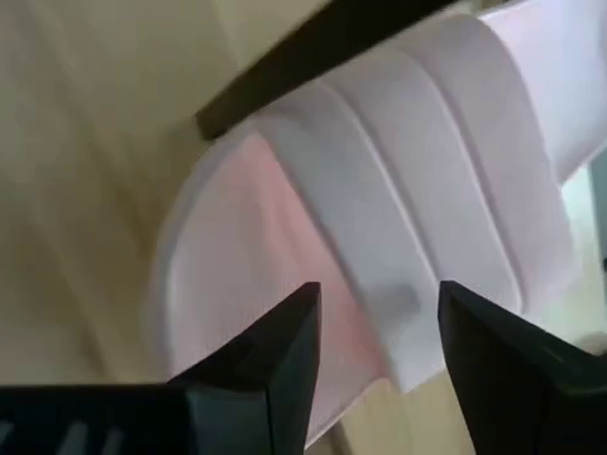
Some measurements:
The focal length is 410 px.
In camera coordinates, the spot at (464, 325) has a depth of 8.4 cm.
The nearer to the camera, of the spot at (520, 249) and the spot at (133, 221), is the spot at (520, 249).
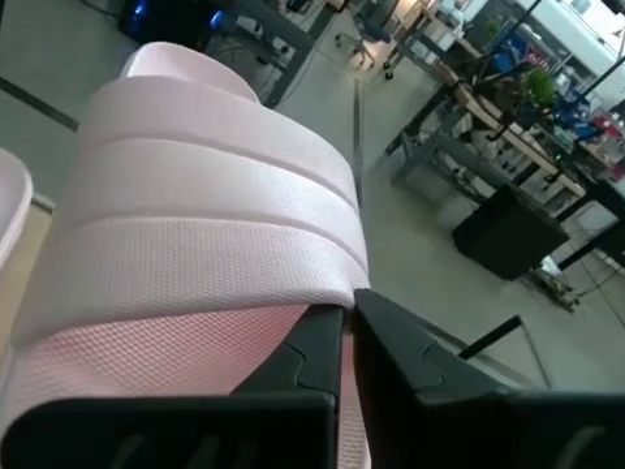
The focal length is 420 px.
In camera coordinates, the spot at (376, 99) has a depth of 502.7 cm.
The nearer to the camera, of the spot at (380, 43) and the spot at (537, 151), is the spot at (537, 151).
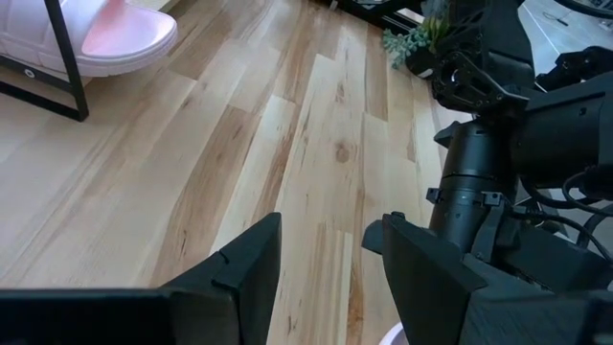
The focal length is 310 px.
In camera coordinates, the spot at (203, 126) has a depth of 34.8 cm.
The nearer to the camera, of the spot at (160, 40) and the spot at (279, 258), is the spot at (279, 258).
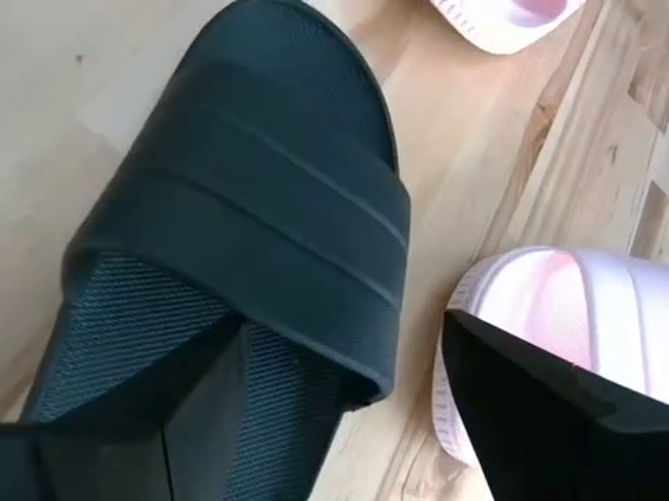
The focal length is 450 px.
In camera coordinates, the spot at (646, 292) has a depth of 19.4 cm.
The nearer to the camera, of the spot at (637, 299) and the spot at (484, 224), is the spot at (637, 299).
